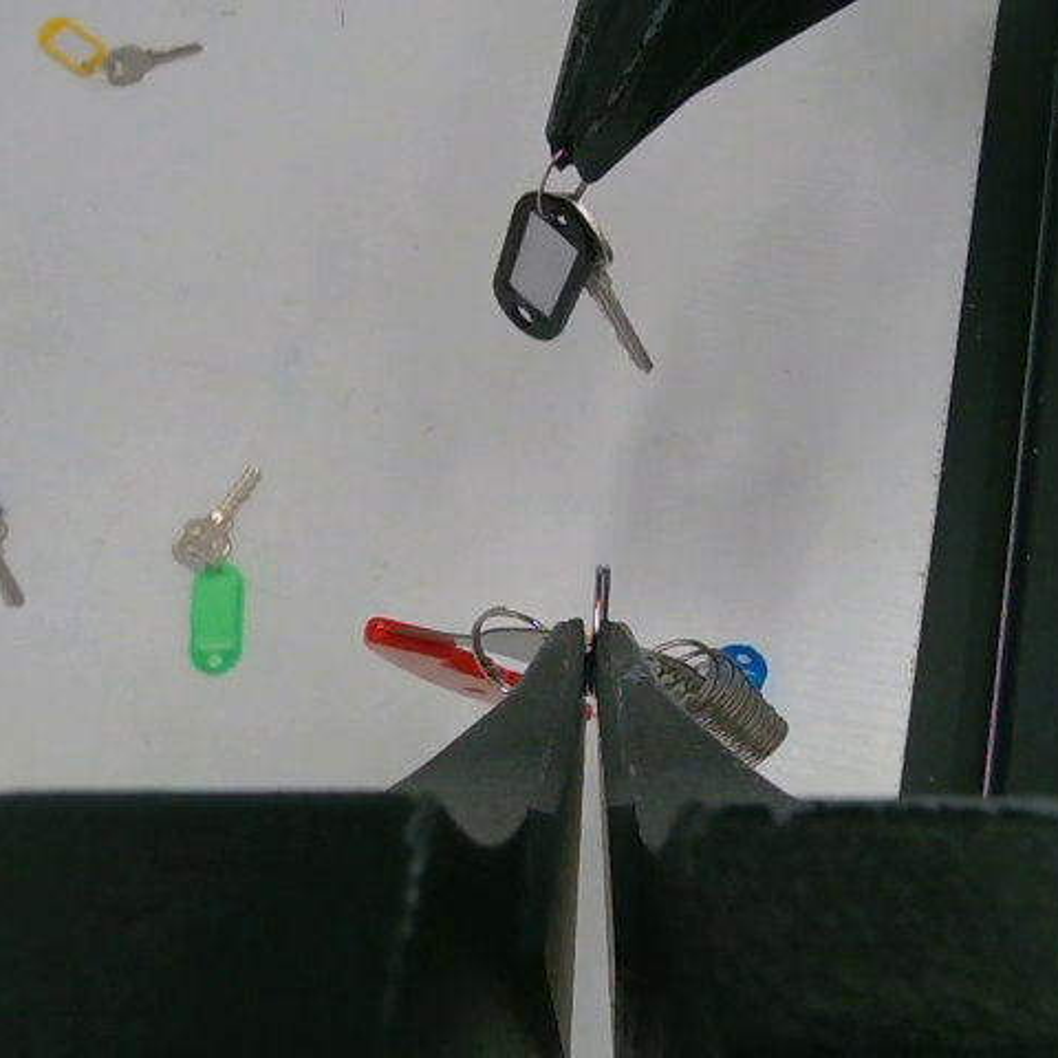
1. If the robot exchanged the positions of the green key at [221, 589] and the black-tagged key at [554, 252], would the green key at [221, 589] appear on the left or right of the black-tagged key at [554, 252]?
right
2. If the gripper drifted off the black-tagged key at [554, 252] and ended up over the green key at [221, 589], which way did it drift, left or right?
left
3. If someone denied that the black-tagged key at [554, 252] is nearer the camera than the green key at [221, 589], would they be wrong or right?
wrong
